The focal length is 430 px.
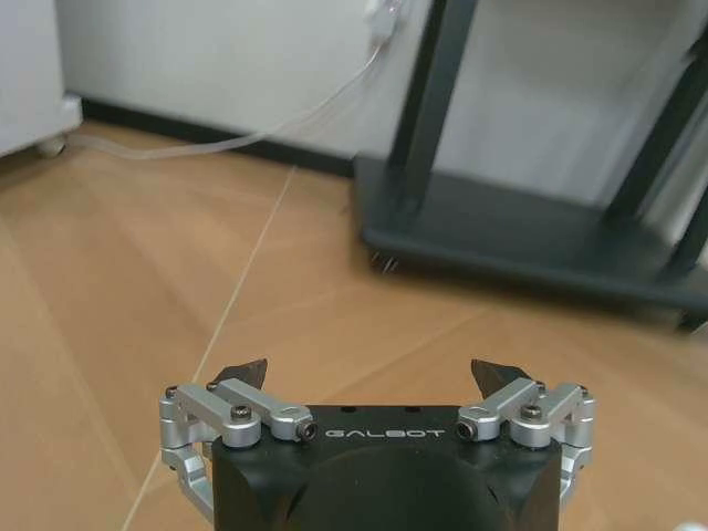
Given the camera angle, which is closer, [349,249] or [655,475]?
[655,475]

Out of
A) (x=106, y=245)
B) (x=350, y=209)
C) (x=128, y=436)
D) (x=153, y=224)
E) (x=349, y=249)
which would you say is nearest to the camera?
(x=128, y=436)

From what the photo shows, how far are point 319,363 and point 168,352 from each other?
0.539 feet

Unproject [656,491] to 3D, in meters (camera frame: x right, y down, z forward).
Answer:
(0.320, 0.230, 0.445)

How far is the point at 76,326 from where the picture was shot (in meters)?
0.46

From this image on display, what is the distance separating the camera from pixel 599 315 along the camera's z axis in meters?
0.75

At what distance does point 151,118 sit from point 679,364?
3.702 ft

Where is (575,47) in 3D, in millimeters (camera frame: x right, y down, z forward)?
(471, -462, 884)

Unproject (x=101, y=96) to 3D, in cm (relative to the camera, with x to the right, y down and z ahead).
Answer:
(-55.5, -39.1, 96.6)

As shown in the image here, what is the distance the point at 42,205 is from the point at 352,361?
0.55m

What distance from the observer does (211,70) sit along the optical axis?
3.060 ft

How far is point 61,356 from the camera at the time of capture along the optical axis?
42.3cm

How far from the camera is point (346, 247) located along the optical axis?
77.2cm

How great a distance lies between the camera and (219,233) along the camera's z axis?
0.71m

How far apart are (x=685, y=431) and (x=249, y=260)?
0.62 meters

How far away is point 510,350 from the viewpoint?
0.61 metres

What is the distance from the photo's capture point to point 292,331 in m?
0.54

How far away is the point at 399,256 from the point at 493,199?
39.2 cm

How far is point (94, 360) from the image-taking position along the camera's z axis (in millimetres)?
428

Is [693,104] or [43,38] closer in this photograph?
[43,38]

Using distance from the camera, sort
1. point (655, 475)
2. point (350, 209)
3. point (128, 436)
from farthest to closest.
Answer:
point (350, 209)
point (655, 475)
point (128, 436)

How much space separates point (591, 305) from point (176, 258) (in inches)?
27.64

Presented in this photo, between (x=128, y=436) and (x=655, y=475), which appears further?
(x=655, y=475)
